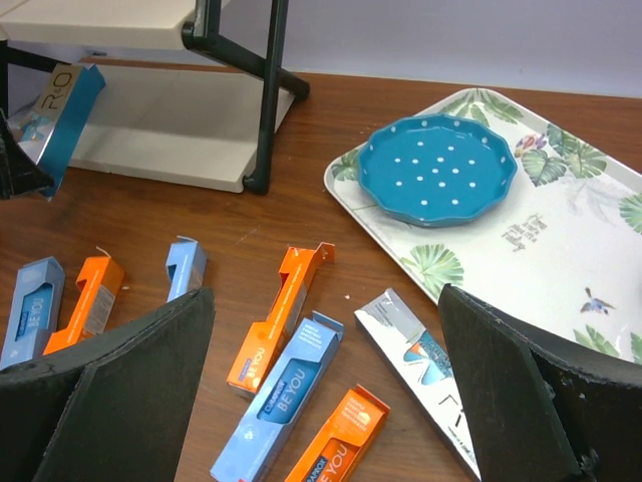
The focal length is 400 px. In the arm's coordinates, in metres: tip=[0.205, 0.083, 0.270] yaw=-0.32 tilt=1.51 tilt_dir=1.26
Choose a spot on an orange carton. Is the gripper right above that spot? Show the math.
Orange carton: pixel (344, 439)
Where the gripper would land: (362, 426)
Error right in the picture ≈ -0.015 m
Error up in the picture ≈ -0.009 m
Picture right, in the arm's axes = (cos(yaw), sin(yaw)) = (cos(-0.32), sin(-0.32)) = (0.949, -0.315)
Picture up, in the arm's axes = (-sin(yaw), cos(yaw)) = (0.315, 0.949)
Move = error right · picture right + error up · picture up = -0.015 · (0.949, -0.315) + (-0.009) · (0.315, 0.949) = (-0.017, -0.004) m
Goal = tip + move = (0.205, 0.083) + (-0.017, -0.004) = (0.188, 0.079) m
Length of the move = √((-0.017)² + (-0.004)²) = 0.017 m
Lined up (within 0.02 m)? 0.017 < 0.02, so yes
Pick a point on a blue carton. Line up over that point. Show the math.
Blue carton: pixel (248, 456)
Where the gripper would land: (362, 426)
Error right in the picture ≈ -0.096 m
Error up in the picture ≈ -0.021 m
Picture right, in the arm's axes = (cos(yaw), sin(yaw)) = (cos(-0.32), sin(-0.32)) = (0.949, -0.315)
Picture up, in the arm's axes = (-sin(yaw), cos(yaw)) = (0.315, 0.949)
Move = error right · picture right + error up · picture up = -0.096 · (0.949, -0.315) + (-0.021) · (0.315, 0.949) = (-0.098, 0.010) m
Goal = tip + move = (0.205, 0.083) + (-0.098, 0.010) = (0.107, 0.093) m
Length of the move = √((-0.098)² + 0.010²) = 0.099 m
Lined up before moving (within 0.02 m)? 0.099 ≥ 0.02, so no
